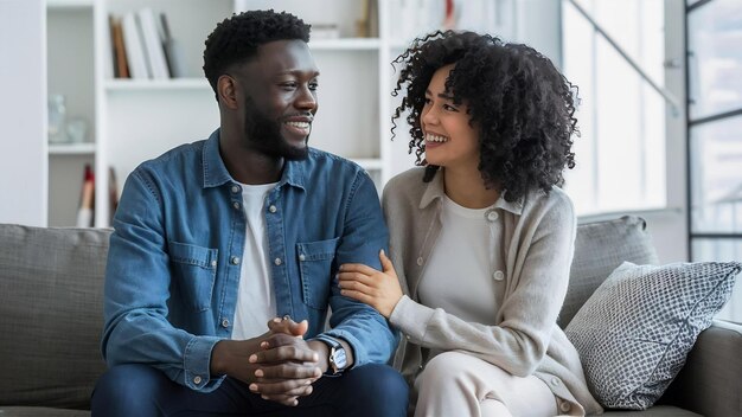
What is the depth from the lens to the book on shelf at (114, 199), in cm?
434.4
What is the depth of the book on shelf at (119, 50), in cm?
430.9
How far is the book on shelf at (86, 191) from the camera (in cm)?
426.2
